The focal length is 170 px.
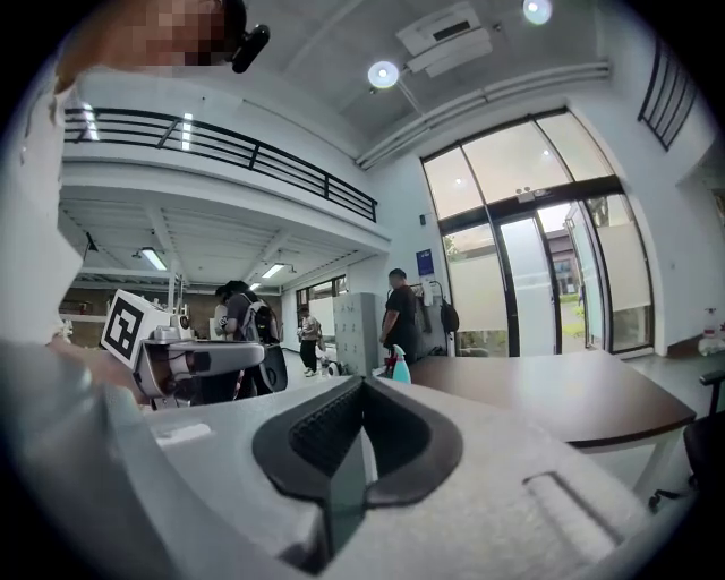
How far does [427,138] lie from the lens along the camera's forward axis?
8.883ft

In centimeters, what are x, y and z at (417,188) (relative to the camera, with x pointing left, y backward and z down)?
(-102.3, -296.1, -198.2)

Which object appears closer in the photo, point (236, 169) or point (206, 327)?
point (236, 169)

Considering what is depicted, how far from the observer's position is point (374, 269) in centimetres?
359.8

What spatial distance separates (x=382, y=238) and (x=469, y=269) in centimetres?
167.9

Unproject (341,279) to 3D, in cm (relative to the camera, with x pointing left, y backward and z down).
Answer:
(63.0, -463.3, -31.4)

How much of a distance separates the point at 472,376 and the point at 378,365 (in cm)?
289.9

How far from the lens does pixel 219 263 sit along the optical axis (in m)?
3.331

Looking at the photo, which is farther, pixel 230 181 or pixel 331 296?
pixel 331 296

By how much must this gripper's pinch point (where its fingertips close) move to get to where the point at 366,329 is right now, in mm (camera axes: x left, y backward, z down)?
(-42, -3163, 691)

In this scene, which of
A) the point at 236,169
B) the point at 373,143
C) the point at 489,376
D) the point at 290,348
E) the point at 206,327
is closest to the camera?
the point at 489,376

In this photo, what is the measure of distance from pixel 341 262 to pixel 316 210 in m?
2.053

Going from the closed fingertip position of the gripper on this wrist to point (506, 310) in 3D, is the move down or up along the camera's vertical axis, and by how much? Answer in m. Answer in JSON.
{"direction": "down", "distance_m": 0.254}

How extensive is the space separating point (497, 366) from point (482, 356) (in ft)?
7.162

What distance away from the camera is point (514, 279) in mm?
2108

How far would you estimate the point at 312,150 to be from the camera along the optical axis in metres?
2.573

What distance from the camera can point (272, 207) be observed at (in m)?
1.734

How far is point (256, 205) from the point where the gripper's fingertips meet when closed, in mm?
2148

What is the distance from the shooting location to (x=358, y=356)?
3234 mm

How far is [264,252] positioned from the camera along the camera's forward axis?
3085 millimetres

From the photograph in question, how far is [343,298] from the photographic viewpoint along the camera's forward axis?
140.66 inches

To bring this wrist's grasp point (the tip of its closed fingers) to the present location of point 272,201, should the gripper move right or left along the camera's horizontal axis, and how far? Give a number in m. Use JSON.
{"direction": "left", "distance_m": 1.071}

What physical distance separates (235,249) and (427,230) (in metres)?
3.678

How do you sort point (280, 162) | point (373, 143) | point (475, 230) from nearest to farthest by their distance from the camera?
point (280, 162) < point (475, 230) < point (373, 143)

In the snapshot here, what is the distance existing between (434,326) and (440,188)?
104.01 inches

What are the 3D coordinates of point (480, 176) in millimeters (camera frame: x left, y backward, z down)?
(-2070, -2370, -2045)

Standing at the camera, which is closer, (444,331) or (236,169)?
(236,169)
